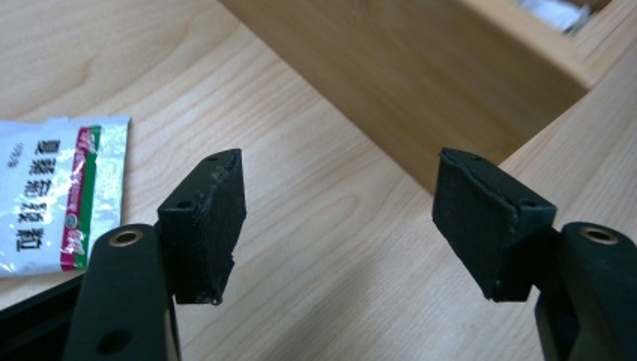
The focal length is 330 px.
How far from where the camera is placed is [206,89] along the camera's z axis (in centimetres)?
15.3

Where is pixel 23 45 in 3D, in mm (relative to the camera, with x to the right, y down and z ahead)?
(-138, -63, 151)

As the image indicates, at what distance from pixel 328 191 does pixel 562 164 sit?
124 mm

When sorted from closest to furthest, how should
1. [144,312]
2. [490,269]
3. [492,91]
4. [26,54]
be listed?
[144,312] < [490,269] < [492,91] < [26,54]

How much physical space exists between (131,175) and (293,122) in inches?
2.81

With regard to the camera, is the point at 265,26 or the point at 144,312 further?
the point at 265,26

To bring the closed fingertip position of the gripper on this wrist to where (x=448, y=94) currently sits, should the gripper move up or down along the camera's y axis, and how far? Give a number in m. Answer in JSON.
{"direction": "up", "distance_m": 0.031}

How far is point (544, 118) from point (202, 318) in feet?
0.401

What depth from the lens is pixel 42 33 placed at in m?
0.155

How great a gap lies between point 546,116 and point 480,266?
4.7cm

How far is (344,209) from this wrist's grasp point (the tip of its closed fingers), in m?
0.026

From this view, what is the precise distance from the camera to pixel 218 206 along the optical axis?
76mm

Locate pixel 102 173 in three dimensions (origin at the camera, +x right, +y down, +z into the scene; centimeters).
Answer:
(-8.1, -0.3, 12.1)

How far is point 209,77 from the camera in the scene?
15.7 centimetres

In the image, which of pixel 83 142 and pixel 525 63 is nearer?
pixel 525 63

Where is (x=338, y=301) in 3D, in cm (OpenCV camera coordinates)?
(0.7, 4.4, 11.9)

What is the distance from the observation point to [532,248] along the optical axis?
64 mm

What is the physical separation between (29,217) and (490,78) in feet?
0.494

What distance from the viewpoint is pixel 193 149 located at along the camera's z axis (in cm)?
13.9

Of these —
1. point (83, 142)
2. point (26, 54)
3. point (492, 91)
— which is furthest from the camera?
point (26, 54)

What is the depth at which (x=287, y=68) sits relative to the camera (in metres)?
0.166

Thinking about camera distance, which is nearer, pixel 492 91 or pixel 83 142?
pixel 492 91

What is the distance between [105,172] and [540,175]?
19.3 cm

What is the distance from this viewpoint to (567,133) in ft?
0.577

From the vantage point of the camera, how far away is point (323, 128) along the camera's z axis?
15.2 cm

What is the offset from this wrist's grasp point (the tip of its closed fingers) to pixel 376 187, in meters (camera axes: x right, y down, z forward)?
(0.015, 0.001, 0.031)

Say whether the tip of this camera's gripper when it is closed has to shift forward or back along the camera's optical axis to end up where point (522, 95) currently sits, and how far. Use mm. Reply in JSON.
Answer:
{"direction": "back", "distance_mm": 21}
